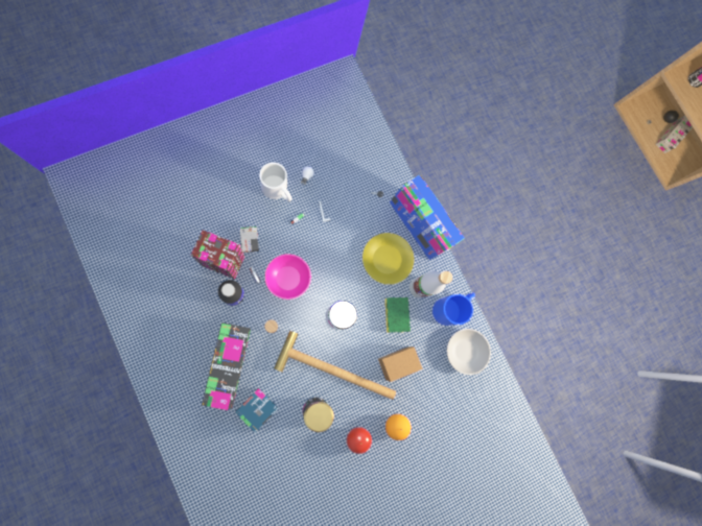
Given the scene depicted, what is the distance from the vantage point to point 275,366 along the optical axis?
127.8cm

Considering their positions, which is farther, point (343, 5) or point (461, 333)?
point (461, 333)

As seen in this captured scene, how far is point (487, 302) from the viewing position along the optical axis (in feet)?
7.530

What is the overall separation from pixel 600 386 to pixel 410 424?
1457 millimetres

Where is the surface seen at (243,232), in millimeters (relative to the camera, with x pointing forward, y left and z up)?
(1323, 297, 85)

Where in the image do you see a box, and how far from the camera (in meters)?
[226,366], 1.212 meters

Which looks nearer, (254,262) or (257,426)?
(257,426)

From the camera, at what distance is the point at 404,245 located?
139.2 centimetres

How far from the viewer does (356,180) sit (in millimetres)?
1420

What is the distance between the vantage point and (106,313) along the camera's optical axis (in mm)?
1257

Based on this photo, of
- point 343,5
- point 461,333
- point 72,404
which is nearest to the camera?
point 343,5

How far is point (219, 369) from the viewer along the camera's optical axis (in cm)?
120.8

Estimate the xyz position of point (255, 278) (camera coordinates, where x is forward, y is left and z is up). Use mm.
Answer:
(1315, 264, -42)

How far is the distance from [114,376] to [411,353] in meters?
1.382

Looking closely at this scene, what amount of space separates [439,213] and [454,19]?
1722mm

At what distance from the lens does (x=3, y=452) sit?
1.896 meters

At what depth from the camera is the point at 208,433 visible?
4.088 ft

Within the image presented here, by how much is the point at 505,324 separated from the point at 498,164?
794 mm

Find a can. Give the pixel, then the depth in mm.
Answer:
[341,315], 1237 mm
